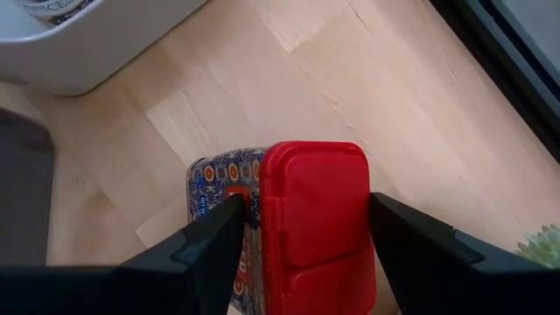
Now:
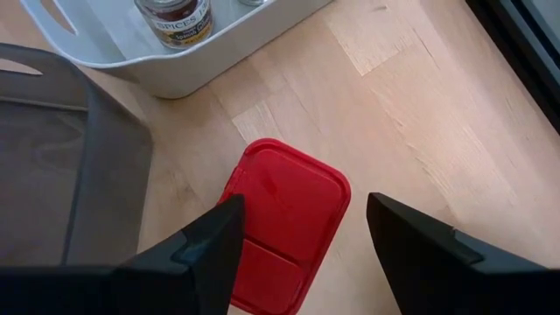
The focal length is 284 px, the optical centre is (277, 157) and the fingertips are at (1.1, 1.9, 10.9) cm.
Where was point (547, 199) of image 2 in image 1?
[501, 171]
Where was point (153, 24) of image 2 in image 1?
[27, 10]
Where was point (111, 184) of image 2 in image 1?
out of view
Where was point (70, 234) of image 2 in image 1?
out of view
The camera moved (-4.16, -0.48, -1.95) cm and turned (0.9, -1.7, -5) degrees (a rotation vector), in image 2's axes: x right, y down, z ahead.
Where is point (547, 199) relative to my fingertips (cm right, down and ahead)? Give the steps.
Match in image 1: (501, 171)
Lens distortion: small
Without the rotation = (501, 171) rotated by (-0.9, 1.7, 5) degrees = (513, 196)
Disparity in x = 513 - 547 = -34 px
Pixels from centre = 513 - 277 = 236 px
Depth = (focal length * move right - pixels from centre * move ahead) / disparity = (284 * (-4.16) - 236 * (-1.95)) / (-34) = (-1181.44 - (-460.2)) / (-34) = -721.24 / (-34) = 21.2 cm
Right of the camera ≈ 20.4 cm
Down from the camera ≈ 3.1 cm
Offset = (right, down, depth) - fingertips = (20.4, 3.1, 21.2) - (1.1, 1.9, 10.9) = (19.3, 1.2, 10.3) cm
Would closing now pinch that exact spot? no
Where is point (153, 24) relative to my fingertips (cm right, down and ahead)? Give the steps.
Match in image 1: (27, 10)
Lens distortion: small
Without the rotation = (27, 10) rotated by (-0.9, 1.7, 5) degrees = (57, -1)
Disparity in x = 57 - 153 = -96 px
Pixels from centre = 57 - 277 = -220 px
Depth = (focal length * move right - pixels from centre * move ahead) / disparity = (284 * (-4.16) - (-220) * (-1.95)) / (-96) = (-1181.44 - 429) / (-96) = -1610.44 / (-96) = 16.8 cm
Right of the camera = (x - centre x) * depth / focal length = (153 - 277) * 16.8 / 284 = -7.3 cm
Down from the camera = (y - centre y) * depth / focal length = (24 - 157) * 16.8 / 284 = -7.9 cm
Offset = (right, down, depth) - fingertips = (-7.3, -7.9, 16.8) - (1.1, 1.9, 10.9) = (-8.4, -9.8, 5.9) cm
Would closing now pinch that exact spot? no
